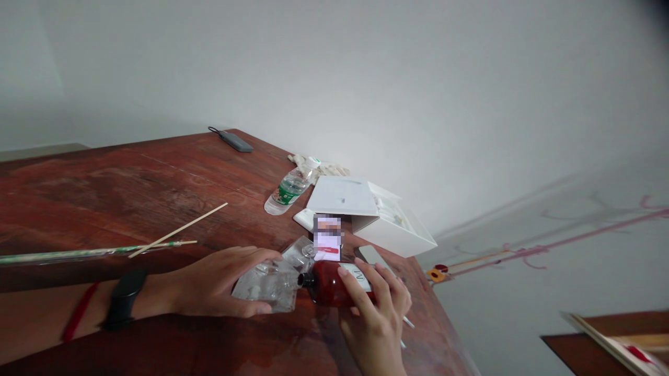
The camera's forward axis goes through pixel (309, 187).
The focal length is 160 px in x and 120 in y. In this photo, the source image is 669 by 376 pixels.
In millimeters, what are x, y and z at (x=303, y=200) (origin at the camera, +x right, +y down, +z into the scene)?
(-19, 59, 561)

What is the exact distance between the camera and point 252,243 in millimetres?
339

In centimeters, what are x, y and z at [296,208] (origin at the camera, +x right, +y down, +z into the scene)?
(-4.0, 8.7, 50.2)

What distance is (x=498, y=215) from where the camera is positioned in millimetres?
1158

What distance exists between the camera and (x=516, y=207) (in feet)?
3.653

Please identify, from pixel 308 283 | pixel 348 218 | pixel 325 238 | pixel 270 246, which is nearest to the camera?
pixel 308 283

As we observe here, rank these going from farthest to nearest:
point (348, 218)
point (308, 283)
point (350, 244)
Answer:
1. point (348, 218)
2. point (350, 244)
3. point (308, 283)

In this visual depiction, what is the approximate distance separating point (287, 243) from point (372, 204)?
29.6cm

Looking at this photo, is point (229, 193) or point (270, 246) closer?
point (270, 246)

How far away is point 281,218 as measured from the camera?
438 mm

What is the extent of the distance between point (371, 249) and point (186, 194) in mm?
503

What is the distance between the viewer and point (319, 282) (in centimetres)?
22.4

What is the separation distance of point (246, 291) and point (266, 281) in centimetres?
2.9

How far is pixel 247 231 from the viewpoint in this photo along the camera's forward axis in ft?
1.172

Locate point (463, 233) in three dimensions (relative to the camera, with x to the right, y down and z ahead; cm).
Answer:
(120.1, 47.2, 127.0)

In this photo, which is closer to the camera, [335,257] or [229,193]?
[335,257]

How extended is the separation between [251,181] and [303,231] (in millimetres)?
262

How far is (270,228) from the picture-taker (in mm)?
394

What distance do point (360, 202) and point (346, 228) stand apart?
12.0cm

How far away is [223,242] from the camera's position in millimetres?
312

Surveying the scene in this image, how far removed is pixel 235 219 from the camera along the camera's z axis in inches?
14.54

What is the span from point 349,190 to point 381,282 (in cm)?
41.1
